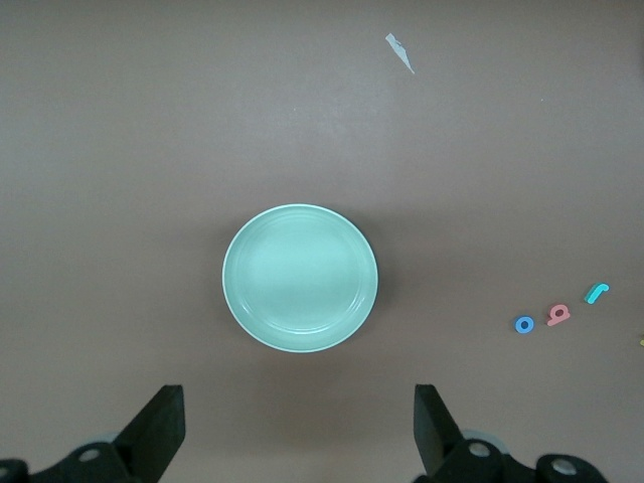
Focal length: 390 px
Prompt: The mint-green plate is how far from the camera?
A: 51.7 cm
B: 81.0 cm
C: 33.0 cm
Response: A

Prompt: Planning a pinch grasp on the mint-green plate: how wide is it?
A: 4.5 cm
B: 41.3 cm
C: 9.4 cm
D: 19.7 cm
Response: D

